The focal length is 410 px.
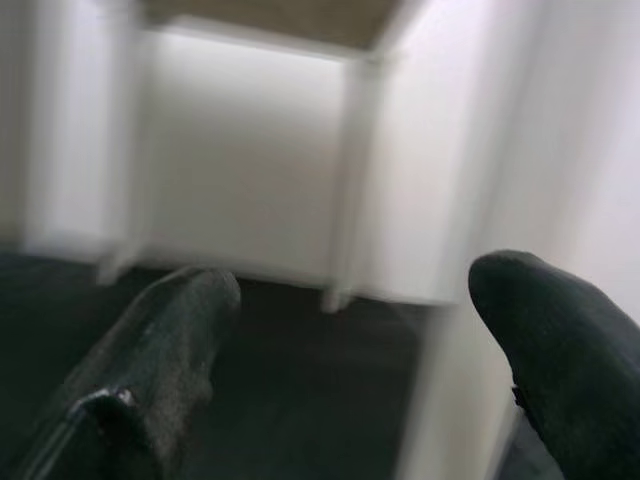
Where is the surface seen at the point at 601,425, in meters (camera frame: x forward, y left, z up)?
(0.061, -0.043, -0.029)

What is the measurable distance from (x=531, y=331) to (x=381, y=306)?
0.702m

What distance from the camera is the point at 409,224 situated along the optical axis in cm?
75.8

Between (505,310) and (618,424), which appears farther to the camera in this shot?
(505,310)

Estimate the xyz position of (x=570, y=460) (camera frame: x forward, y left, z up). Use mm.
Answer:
(67, -42, -38)

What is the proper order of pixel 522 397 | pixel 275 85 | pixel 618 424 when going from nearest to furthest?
pixel 618 424, pixel 522 397, pixel 275 85

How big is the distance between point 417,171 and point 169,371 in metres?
0.694

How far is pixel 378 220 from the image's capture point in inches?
29.74

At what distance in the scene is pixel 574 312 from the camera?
2.74 inches

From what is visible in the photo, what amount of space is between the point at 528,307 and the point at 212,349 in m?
0.064

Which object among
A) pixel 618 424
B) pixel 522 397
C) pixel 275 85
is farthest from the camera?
pixel 275 85

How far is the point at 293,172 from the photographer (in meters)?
0.733

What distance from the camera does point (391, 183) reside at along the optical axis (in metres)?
0.727

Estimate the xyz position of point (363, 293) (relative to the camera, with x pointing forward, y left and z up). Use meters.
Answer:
(0.764, -0.085, -0.110)

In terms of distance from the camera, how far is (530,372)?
0.076m

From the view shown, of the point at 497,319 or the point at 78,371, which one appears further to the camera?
the point at 497,319

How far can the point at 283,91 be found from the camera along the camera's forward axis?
0.709 m

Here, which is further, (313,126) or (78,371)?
(313,126)

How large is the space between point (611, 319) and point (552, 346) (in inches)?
0.40

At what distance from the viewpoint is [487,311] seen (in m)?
0.092

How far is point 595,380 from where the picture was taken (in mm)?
62

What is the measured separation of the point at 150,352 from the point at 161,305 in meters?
0.010

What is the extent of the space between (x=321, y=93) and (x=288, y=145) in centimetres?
10.9
